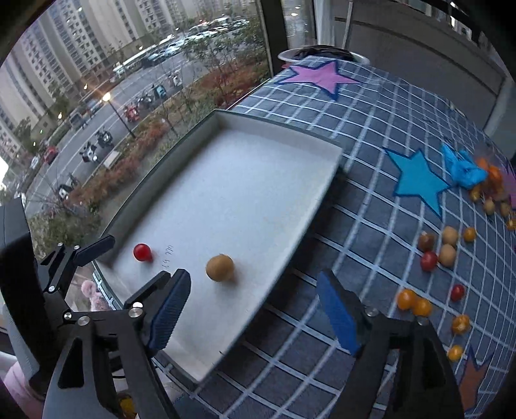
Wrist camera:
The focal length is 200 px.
A person facing toward the camera: which side of the brown fruit seen at (219, 267) is the orange fruit seen at (405, 300) on for them, left or right?

left

To make the brown fruit seen at (219, 267) bump the orange fruit seen at (405, 300) by a sideways shove, should the shove go rightward or leftward, as the camera sees it?

rightward

